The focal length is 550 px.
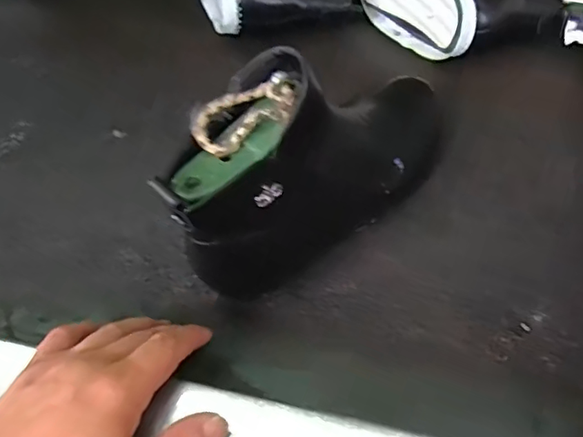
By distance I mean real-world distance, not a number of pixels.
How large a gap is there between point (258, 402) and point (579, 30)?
0.453 metres

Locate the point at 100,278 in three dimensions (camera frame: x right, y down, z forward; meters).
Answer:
(-0.144, 0.045, 0.422)

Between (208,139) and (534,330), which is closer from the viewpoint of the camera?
(208,139)

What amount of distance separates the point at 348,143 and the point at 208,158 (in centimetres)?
10.3

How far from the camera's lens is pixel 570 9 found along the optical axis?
1.728ft

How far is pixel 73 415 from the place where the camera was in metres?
0.270

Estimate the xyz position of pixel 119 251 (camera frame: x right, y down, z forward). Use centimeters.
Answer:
(-13.2, 2.5, 43.1)

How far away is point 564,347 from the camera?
0.364 m

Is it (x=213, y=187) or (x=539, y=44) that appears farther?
(x=539, y=44)

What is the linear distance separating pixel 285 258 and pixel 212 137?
96mm

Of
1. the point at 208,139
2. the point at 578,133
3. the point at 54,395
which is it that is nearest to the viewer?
the point at 54,395

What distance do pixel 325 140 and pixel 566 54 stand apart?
0.304 meters

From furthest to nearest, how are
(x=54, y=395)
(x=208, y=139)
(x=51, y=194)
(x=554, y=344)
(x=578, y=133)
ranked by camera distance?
(x=578, y=133), (x=51, y=194), (x=554, y=344), (x=208, y=139), (x=54, y=395)

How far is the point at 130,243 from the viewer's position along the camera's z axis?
0.438 m

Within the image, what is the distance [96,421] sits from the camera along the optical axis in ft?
0.878

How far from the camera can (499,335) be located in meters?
0.379

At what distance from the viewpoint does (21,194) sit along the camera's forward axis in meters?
0.440

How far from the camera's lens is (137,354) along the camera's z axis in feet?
1.013

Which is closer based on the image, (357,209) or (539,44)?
(357,209)

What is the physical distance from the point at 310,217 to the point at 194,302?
0.351 ft

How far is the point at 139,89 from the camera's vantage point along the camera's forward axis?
24.29 inches

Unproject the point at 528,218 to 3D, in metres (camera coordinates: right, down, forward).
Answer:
(0.189, 0.000, 0.432)

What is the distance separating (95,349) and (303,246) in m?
0.147
